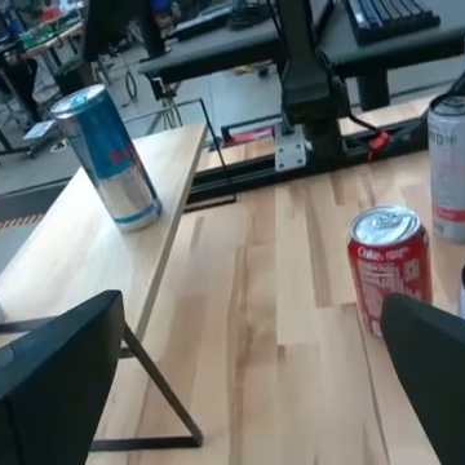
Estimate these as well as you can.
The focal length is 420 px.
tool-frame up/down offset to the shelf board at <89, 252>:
Down: 10.4 centimetres
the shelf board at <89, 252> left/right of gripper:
Left
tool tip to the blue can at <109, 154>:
31.2 centimetres
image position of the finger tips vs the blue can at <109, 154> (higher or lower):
Lower
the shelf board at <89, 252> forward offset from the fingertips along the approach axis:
29.6 centimetres
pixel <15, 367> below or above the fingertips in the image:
Below
